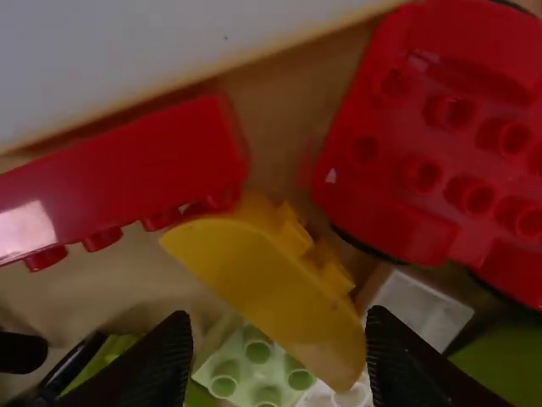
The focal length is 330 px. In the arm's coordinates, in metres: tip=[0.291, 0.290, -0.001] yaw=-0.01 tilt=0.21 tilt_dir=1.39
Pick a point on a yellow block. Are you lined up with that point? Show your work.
Yellow block: at (271, 288)
Going straight down, the gripper lands at: (280, 326)
Error right in the picture ≈ -0.002 m
Error up in the picture ≈ 0.019 m
Picture right, in the arm's axes = (cos(yaw), sin(yaw)) = (cos(-0.01), sin(-0.01)) = (1.000, -0.010)
Picture up, in the arm's axes = (-sin(yaw), cos(yaw)) = (0.010, 1.000)
Move = error right × picture right + error up × picture up = -0.002 × (1.000, -0.010) + 0.019 × (0.010, 1.000) = (-0.002, 0.019) m
New position = tip + move = (0.291, 0.290) + (-0.002, 0.019) = (0.289, 0.309) m
Distance to move = √((-0.002)² + 0.019²) = 0.019 m
Lined up (within 0.02 m)? 0.019 < 0.02, so yes
